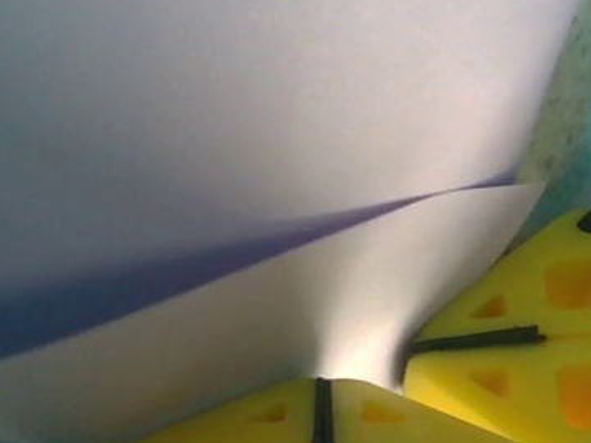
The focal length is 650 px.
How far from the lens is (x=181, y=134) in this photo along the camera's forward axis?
59mm

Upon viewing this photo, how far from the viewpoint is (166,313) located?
6.8 cm

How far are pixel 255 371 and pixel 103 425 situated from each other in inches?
0.82

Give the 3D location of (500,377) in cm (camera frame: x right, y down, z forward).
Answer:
(3.1, 2.4, 9.9)

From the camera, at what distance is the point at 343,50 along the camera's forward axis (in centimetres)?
6.8

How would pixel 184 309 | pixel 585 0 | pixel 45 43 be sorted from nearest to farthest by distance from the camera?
1. pixel 45 43
2. pixel 184 309
3. pixel 585 0

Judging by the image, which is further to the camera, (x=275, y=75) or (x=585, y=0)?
(x=585, y=0)

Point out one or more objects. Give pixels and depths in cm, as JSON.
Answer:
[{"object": "paper", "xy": [197, 25], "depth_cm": 5.5}]

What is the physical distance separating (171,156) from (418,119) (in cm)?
3.6

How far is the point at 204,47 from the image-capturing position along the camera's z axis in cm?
5.6

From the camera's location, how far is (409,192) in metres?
0.09

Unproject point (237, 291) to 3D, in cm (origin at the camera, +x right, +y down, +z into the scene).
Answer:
(-0.6, 0.8, 7.3)

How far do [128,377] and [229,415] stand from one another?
15 mm

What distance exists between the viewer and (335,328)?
0.09 metres

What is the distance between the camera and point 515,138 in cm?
10.2

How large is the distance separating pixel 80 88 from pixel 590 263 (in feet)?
0.29

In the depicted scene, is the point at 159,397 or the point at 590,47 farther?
the point at 590,47

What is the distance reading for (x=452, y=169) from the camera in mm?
93
